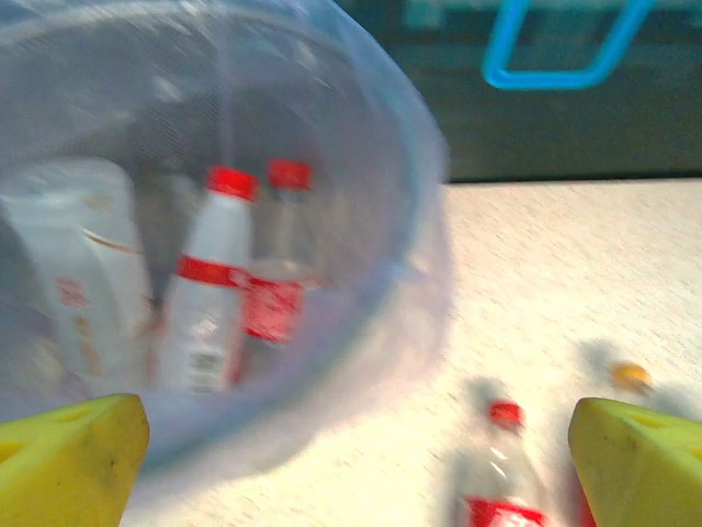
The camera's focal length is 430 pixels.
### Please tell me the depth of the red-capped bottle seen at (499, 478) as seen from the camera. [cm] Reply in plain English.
From the lens, the red-capped bottle seen at (499, 478) is about 33.4 cm away.

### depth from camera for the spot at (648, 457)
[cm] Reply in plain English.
From the lens, the spot at (648, 457) is about 7.0 cm away.

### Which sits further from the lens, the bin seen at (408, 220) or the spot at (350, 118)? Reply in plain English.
Between the spot at (350, 118) and the bin seen at (408, 220), the greater distance from the camera belongs to the spot at (350, 118).

